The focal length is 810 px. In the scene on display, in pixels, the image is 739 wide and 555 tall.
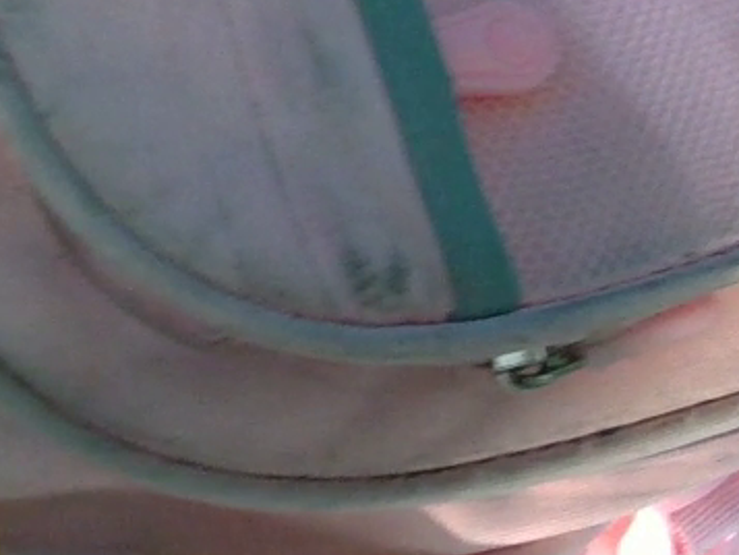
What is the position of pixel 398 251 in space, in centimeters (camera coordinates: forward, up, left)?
(11.6, 0.4, -0.4)

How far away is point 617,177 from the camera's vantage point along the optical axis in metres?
0.12

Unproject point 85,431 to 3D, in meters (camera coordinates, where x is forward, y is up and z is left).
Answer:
(0.122, -0.023, 0.042)

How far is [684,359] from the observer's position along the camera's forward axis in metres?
0.14

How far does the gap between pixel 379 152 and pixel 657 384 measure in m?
0.06

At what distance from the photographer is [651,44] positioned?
0.400ft

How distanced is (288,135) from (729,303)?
0.259 ft

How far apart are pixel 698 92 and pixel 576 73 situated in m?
0.02

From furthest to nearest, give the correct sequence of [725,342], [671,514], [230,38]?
[671,514] > [725,342] > [230,38]

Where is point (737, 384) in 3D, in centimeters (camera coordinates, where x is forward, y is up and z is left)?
(14.0, -1.9, -6.4)

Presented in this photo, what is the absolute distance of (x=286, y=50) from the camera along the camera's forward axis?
113mm

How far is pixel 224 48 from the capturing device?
0.369 ft

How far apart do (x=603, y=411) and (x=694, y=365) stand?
18mm

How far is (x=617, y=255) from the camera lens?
0.12m

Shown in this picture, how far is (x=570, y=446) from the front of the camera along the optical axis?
13.5 centimetres

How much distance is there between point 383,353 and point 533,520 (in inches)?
2.05

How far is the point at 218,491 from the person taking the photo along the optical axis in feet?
0.42

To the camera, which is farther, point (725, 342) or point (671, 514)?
point (671, 514)

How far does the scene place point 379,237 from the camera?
11.5 cm

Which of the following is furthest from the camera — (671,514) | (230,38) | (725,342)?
(671,514)

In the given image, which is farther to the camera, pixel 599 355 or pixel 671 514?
pixel 671 514

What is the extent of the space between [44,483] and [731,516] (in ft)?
0.43
